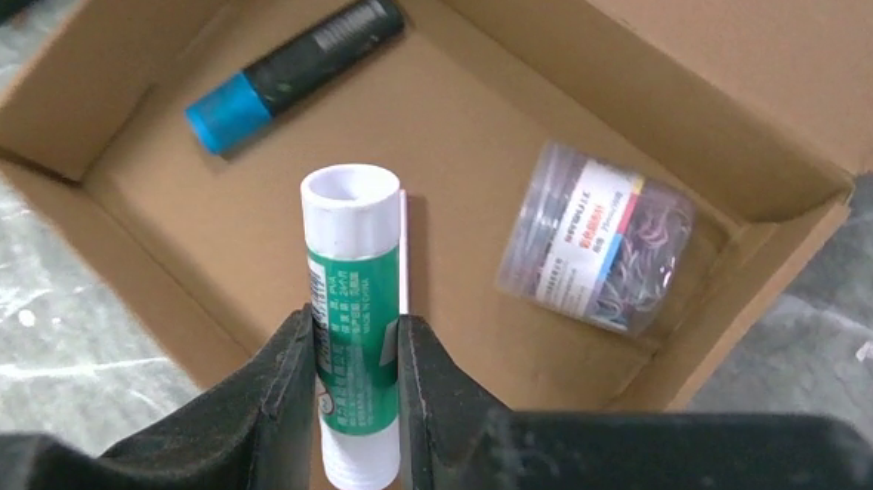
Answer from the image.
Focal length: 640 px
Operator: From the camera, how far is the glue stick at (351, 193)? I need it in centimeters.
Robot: 13.6 cm
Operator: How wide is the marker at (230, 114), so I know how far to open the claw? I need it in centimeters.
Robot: 2.4 cm
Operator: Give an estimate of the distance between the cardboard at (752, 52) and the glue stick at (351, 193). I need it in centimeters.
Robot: 16.1 cm
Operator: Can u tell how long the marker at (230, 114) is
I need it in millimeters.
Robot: 106 mm
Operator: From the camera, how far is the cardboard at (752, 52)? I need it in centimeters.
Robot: 21.4 cm
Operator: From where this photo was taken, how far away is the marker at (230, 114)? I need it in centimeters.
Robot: 28.2 cm
